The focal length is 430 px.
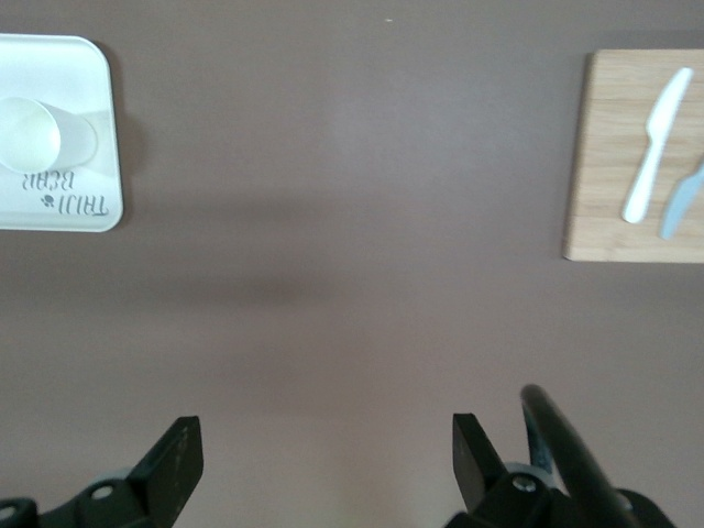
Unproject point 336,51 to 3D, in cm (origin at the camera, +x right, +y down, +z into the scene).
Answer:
(-2.1, -24.3, 48.0)

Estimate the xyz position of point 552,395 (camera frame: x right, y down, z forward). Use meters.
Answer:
(0.269, 0.176, 0.575)

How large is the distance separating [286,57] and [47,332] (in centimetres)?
47.8

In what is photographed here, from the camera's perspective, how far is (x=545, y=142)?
499mm

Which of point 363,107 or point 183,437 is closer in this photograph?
point 183,437

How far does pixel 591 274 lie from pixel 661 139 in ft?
0.566

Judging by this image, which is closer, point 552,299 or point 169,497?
point 169,497

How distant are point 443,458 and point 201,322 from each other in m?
0.387

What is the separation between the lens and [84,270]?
0.547 metres

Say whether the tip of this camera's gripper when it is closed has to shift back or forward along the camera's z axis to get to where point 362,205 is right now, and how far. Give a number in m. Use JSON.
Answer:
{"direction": "forward", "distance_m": 0.357}

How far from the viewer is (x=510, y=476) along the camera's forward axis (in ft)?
0.349

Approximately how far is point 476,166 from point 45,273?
22.25 inches

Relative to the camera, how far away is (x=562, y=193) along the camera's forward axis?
1.680 ft

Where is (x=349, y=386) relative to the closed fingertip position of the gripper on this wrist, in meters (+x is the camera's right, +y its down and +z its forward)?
(0.003, 0.105, 0.415)

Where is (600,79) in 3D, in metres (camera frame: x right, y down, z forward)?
(0.273, -0.207, 0.469)

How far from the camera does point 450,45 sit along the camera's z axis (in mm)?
476

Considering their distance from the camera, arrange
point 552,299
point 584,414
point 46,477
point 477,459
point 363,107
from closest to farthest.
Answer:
point 477,459
point 363,107
point 552,299
point 584,414
point 46,477

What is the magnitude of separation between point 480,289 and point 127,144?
1.543 feet

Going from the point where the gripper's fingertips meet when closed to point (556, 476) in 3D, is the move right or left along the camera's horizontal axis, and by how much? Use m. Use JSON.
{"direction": "right", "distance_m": 0.123}

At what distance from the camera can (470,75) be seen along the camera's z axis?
0.483 m

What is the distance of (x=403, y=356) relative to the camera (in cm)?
56.7

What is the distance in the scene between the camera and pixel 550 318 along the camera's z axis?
55.1 cm

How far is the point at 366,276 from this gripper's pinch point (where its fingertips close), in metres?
0.382

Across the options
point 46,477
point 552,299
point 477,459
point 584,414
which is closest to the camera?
point 477,459

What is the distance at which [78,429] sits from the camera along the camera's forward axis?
604 millimetres

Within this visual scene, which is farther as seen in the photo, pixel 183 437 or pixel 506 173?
pixel 506 173

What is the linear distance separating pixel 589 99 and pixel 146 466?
1.773 feet
